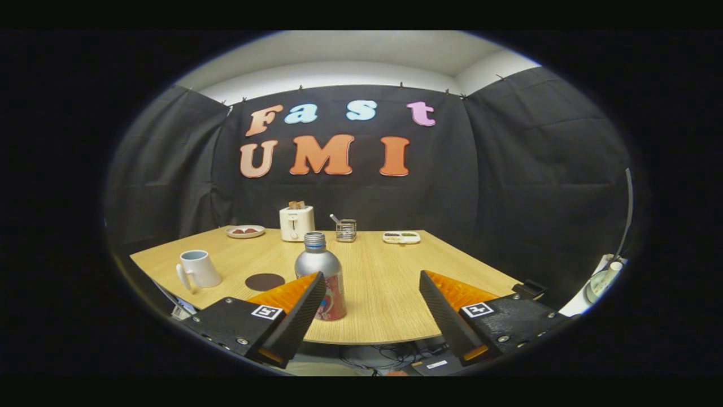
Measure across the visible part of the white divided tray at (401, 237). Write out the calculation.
True size ≈ 15.7 cm
Opposite edges: (382, 237), (420, 237)
Apparent size = 420 - 382 = 38 px
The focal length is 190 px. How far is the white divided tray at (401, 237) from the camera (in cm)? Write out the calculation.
Distance from the camera = focal length × true size / apparent size = 190 × 15.7 / 38 = 78.5 cm
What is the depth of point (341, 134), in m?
0.965
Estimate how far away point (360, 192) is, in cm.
100.1
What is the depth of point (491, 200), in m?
0.870
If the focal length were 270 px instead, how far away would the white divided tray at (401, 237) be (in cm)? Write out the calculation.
Distance from the camera = focal length × true size / apparent size = 270 × 15.7 / 38 = 111.6 cm
